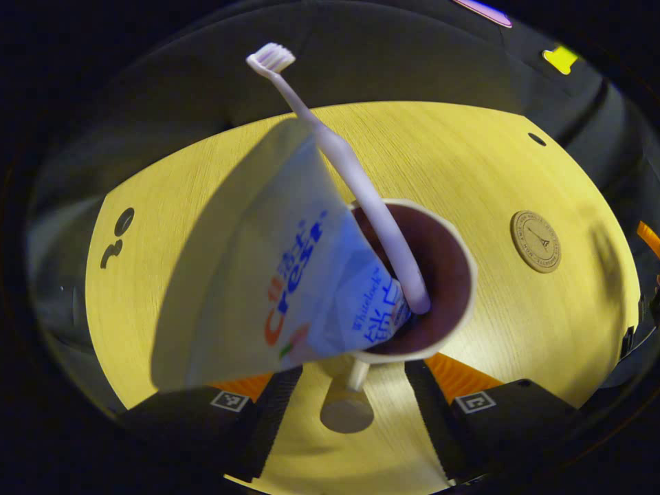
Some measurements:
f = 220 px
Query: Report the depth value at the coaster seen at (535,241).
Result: 7.2 in.
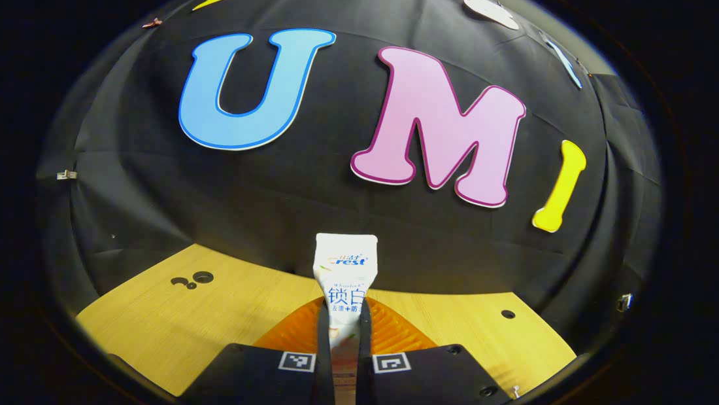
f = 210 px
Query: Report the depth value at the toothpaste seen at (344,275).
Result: 4.9 in.
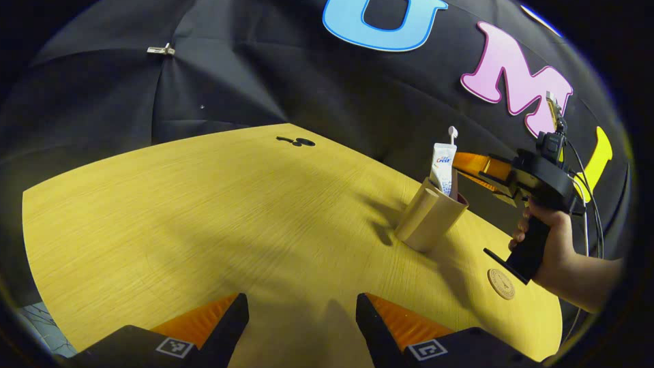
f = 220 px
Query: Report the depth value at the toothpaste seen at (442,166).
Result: 10.6 in.
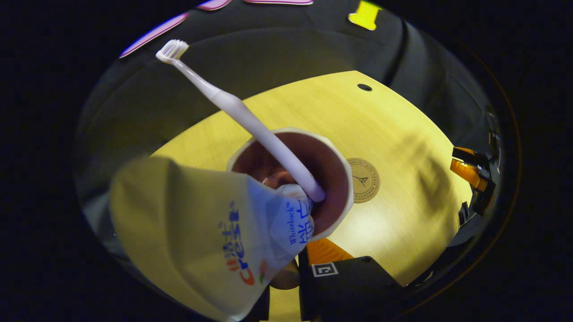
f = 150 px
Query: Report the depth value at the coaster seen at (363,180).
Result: 9.0 in.
